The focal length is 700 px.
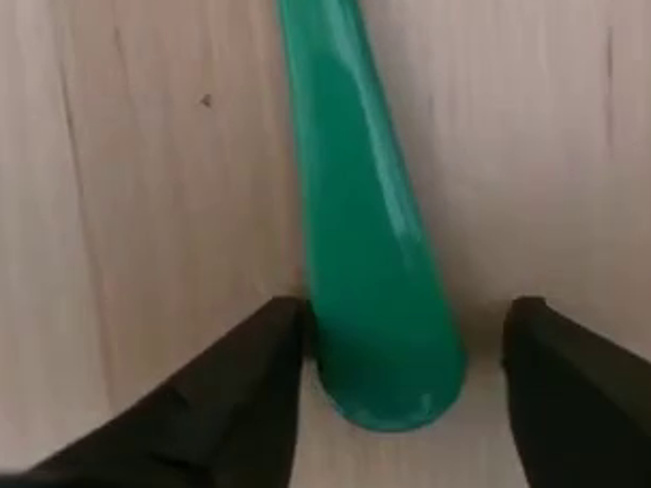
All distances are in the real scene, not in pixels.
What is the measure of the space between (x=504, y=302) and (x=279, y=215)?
0.119 ft

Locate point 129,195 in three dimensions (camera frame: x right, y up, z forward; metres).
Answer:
(-0.028, 0.007, 0.101)

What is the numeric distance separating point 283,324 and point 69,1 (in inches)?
2.14

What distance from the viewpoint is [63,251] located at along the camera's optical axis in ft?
0.34

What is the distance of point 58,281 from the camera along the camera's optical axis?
0.10 meters

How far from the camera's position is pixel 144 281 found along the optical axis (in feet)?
0.34

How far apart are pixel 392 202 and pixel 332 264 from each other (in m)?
0.01

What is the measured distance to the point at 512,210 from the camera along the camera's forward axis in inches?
4.08

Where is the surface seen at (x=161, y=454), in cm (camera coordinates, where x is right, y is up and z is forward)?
(-1.4, -1.8, 6.0)

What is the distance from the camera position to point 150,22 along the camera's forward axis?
9.6 cm

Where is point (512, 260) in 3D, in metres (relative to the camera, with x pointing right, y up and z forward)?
(0.028, -0.002, 0.105)

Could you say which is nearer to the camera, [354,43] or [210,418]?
[210,418]

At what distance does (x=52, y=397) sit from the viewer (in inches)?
4.26

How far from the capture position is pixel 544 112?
0.10 meters

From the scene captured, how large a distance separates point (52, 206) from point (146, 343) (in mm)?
24

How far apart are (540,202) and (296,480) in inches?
2.25

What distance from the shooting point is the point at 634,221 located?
0.11m

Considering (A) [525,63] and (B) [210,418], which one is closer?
(B) [210,418]

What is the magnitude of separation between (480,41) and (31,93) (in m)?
0.07

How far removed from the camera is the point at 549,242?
4.14 inches

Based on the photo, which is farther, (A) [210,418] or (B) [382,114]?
(B) [382,114]
